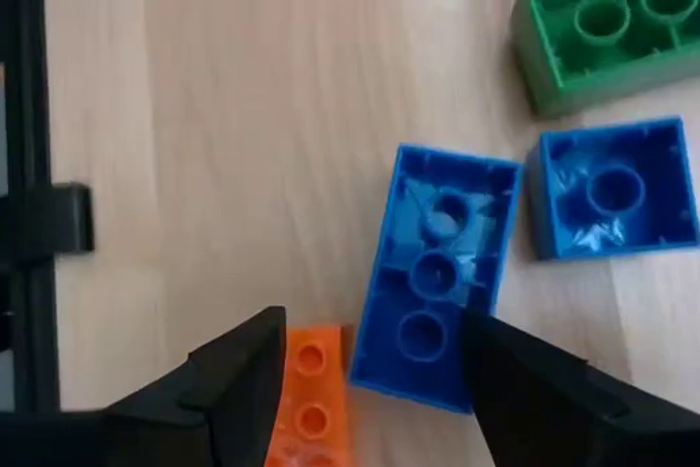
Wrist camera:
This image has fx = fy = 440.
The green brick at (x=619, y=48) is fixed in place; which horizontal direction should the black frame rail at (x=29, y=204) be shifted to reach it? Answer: Right
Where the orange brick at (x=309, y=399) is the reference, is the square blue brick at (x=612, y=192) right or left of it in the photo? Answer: Right
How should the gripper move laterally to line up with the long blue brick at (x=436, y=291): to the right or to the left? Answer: Right
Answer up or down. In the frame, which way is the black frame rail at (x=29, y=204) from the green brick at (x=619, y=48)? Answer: Down
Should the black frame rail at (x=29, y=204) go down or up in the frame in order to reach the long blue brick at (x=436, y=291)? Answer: Down
